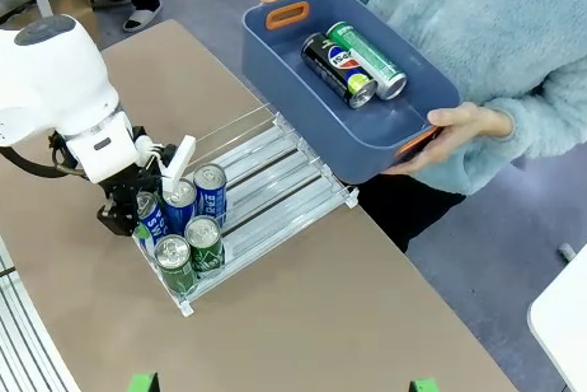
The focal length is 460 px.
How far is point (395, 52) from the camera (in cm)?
64.3
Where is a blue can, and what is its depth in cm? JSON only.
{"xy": [210, 177], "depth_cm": 68.8}
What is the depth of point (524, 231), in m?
1.91
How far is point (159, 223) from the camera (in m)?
0.68
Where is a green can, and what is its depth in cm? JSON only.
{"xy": [173, 261], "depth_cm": 63.0}
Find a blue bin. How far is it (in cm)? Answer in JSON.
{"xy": [292, 82], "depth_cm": 59.3}
